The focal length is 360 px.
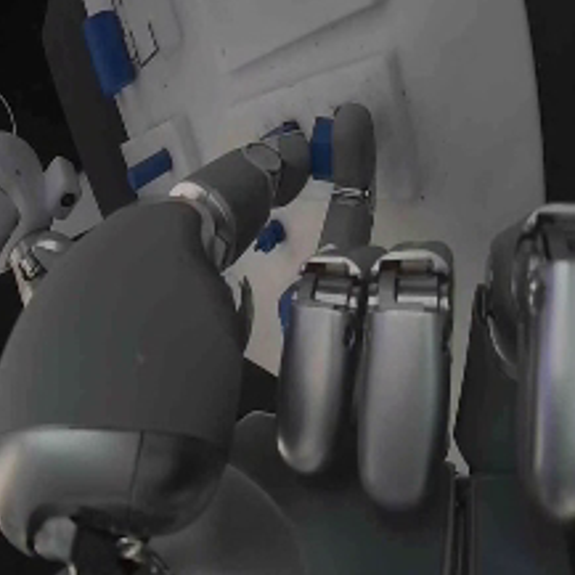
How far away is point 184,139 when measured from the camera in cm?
25.9

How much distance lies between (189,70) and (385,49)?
0.504ft

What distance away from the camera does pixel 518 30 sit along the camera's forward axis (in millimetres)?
88

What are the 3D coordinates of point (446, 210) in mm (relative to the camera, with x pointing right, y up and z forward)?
(67, 24, 143)

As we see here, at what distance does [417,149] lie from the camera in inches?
5.46

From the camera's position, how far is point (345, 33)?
0.440ft

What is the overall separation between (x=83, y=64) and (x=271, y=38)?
386 millimetres

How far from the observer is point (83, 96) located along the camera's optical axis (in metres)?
0.442

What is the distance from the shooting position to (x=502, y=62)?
97mm

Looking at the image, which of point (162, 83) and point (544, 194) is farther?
point (162, 83)

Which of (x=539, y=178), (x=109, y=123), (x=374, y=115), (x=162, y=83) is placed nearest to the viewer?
(x=539, y=178)

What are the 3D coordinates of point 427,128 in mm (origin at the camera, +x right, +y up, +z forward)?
(56, 49, 131)

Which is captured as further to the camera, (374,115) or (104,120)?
(104,120)

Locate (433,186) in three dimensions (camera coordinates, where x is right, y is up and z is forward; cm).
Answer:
(6.1, 3.2, 14.1)

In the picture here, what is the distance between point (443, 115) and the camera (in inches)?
4.83

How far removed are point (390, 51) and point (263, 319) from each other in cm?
22.4

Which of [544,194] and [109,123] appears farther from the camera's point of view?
[109,123]

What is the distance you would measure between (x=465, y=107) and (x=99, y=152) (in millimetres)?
519

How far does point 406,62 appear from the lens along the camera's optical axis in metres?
0.122

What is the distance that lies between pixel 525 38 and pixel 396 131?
2.27 inches

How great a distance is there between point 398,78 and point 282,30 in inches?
2.28

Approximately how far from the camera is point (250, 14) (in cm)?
15.4

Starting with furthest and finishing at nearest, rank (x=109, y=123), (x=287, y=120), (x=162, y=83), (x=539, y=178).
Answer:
(x=109, y=123) > (x=162, y=83) > (x=287, y=120) > (x=539, y=178)
